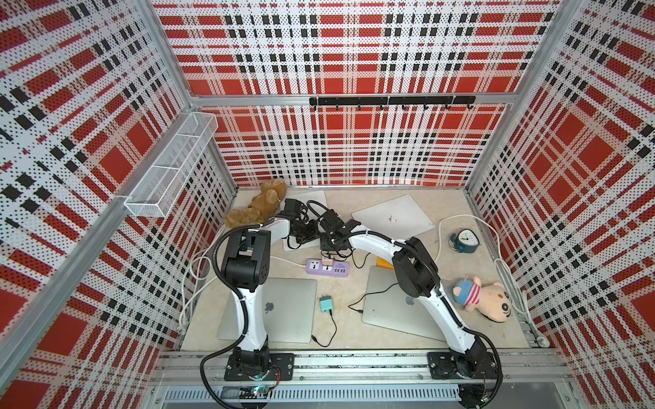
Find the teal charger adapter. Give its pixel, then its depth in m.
(326, 304), 0.853 m
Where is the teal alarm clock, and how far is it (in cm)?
(466, 240), 98.6 cm
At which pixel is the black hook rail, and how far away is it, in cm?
(373, 100), 89.0 cm
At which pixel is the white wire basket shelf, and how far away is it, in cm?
(157, 191), 70.4 cm
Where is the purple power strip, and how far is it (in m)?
(314, 266), 0.936 m
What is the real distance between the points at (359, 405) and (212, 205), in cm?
93.5
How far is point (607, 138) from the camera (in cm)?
62.8
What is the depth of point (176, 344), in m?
0.841
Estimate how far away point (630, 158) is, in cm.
57.9
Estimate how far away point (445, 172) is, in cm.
122.9
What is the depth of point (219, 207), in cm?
117.5
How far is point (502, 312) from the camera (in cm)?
78.3
